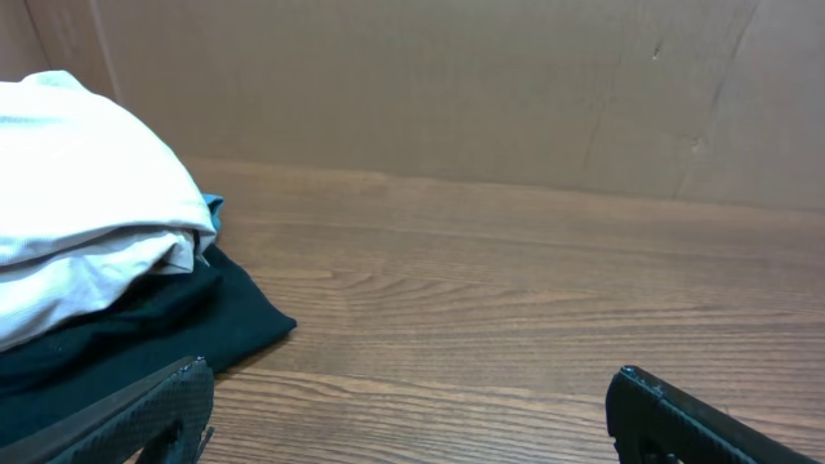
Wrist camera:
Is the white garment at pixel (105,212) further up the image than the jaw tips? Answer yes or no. yes
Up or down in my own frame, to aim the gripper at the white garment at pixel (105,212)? down
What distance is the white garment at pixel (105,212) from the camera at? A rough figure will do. around 24 cm
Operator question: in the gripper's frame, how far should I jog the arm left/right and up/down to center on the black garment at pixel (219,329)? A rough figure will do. 13 cm left, 11 cm down
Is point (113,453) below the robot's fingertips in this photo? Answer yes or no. yes
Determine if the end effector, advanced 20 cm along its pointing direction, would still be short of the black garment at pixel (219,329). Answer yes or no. no
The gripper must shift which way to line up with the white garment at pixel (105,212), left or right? left
